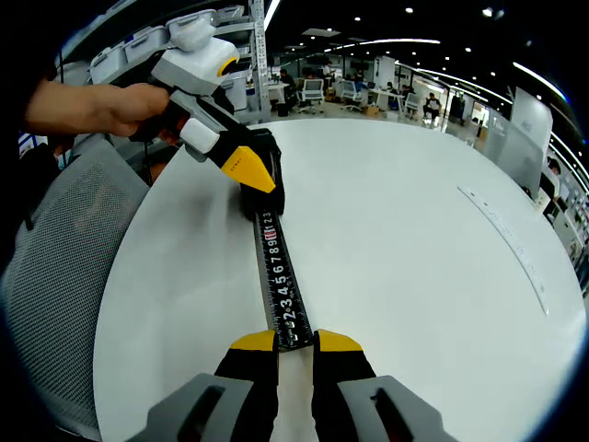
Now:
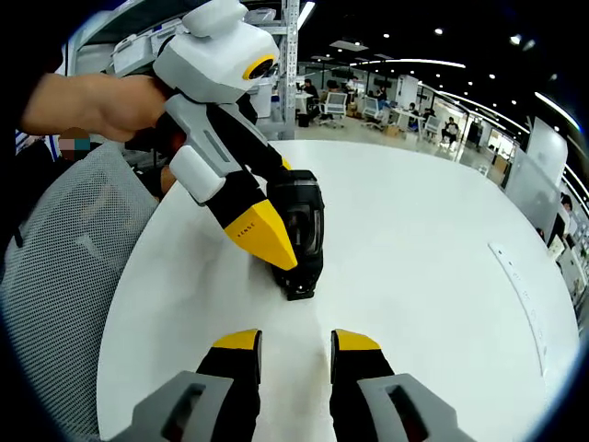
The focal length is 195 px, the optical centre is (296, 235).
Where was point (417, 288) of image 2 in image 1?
[378, 221]
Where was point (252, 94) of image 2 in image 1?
[227, 88]
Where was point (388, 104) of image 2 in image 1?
[366, 85]
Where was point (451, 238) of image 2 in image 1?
[416, 185]
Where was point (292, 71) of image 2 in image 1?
[262, 62]
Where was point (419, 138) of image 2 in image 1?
[400, 116]
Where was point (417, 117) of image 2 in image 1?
[396, 95]
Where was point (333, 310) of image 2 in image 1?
[296, 239]
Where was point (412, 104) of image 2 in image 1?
[389, 83]
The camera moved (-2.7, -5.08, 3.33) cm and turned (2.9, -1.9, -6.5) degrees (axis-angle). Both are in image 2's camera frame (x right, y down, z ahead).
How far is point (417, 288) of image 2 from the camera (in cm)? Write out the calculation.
In image 1: (378, 221)
Lens distortion: too large to triangulate
Estimated depth: about 17.3 cm
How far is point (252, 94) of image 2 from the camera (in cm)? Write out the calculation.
In image 1: (227, 88)
Lens distortion: too large to triangulate
Estimated depth: about 79.9 cm
